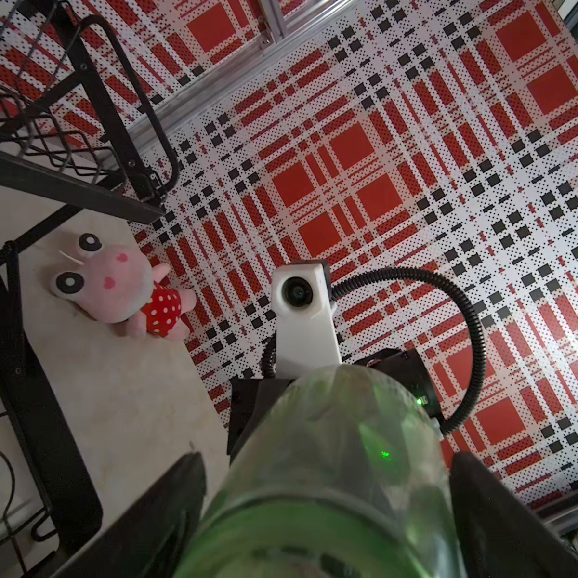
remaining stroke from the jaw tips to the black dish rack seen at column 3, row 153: 104 mm.
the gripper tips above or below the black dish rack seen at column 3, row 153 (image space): Below.
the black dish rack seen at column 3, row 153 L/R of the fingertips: Left.
